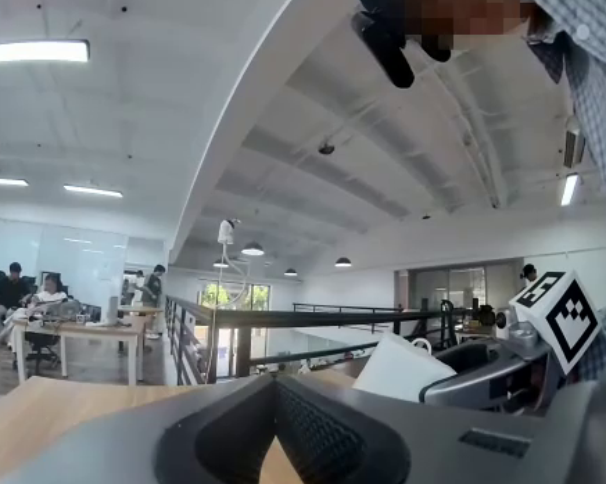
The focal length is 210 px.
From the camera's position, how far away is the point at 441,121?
2.671m

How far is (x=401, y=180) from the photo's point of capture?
4.373 metres

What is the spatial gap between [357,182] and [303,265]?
3.128m

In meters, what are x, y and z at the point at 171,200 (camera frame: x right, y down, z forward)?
(-3.409, -1.191, 4.874)

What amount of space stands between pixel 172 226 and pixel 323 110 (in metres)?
4.424

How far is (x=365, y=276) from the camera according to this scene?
613.4cm

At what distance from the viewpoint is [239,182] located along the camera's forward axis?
447.4cm

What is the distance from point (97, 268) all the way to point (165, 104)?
12.038ft

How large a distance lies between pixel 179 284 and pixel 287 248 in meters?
3.486

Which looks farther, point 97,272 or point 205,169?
point 97,272

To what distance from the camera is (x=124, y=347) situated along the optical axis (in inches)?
97.16

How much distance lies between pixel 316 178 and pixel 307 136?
118.2 centimetres

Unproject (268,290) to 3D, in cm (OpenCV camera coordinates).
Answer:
(-100.2, 141.0, 589.5)

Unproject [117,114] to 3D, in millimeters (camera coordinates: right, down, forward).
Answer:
(-2740, -2109, 2294)

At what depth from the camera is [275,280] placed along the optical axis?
239.89 inches

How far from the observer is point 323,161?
3.940 m

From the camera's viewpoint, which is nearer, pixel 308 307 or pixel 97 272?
pixel 97 272

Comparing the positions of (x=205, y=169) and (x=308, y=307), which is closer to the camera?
(x=205, y=169)

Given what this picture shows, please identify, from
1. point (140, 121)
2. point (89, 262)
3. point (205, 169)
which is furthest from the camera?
point (89, 262)

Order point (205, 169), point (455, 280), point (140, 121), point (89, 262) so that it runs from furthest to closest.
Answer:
point (455, 280) > point (89, 262) > point (140, 121) > point (205, 169)

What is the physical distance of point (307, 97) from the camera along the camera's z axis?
2353 millimetres

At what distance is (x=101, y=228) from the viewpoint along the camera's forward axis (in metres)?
3.548

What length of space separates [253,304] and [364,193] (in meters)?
4.094
